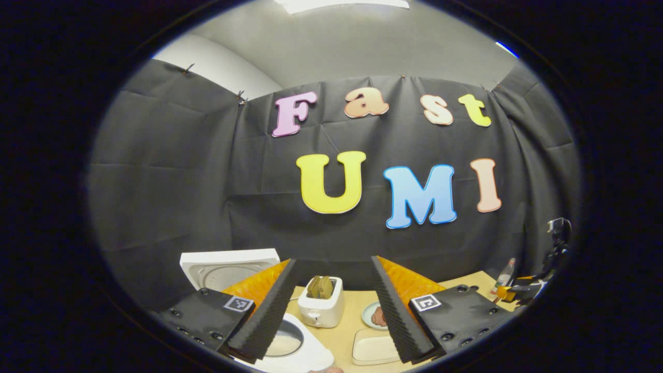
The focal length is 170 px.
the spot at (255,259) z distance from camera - 31.9 centimetres.
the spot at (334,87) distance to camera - 90.5 centimetres.
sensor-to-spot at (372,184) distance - 77.8 centimetres.
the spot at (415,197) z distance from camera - 70.1 centimetres.
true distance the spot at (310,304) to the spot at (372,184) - 64.3 centimetres.
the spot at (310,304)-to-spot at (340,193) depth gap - 40.5 centimetres.
